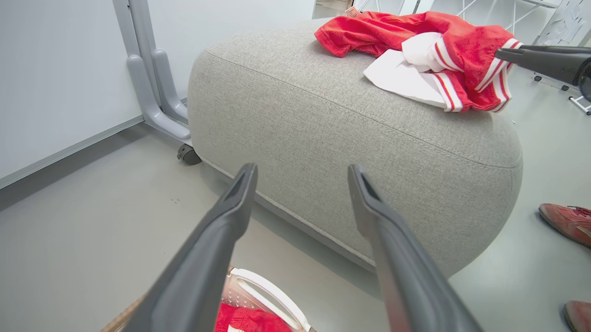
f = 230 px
**the depth at pixel (460, 256)? Give it in cm. Round it.**
29 cm.

**How far is pixel (435, 125) from where the picture was taken? Give it in cm. Round it.**
27 cm.

**What distance separates pixel (278, 103) from the camera? Give it in cm. Round it.**
32 cm.

